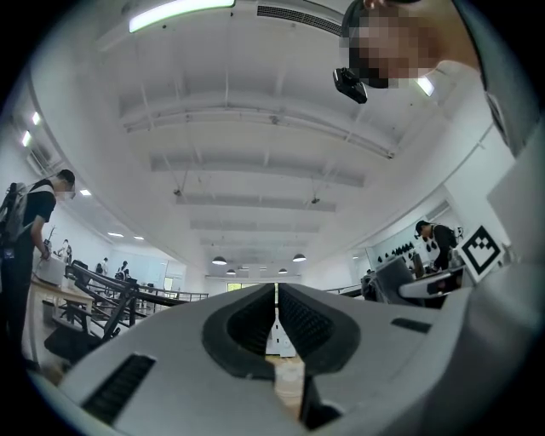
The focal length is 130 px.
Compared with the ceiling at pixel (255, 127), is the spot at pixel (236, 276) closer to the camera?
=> no
